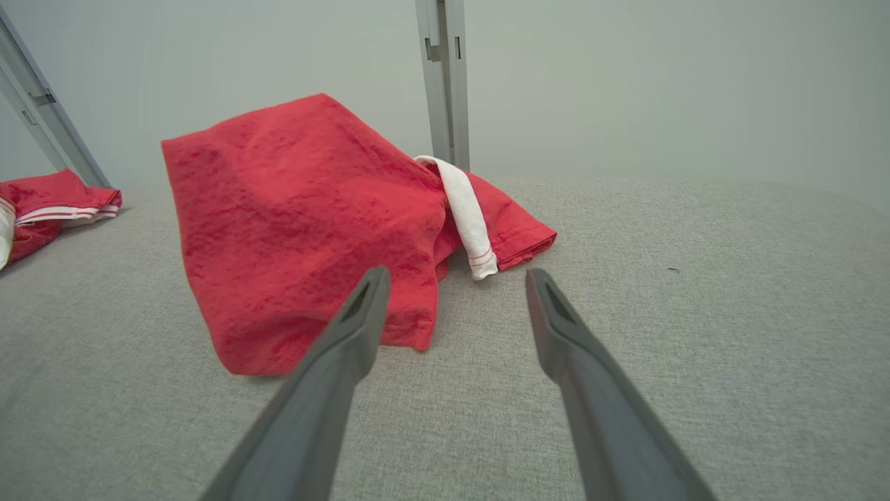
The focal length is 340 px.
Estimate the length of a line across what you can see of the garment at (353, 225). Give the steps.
Real span ≈ 20.7 cm
Endpoints: (184, 257), (508, 196)
Span in pixels = √((508 - 184)² + (257 - 196)²) = 330 px
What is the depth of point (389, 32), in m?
0.616
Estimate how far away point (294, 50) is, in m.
0.663
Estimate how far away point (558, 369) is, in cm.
8.1
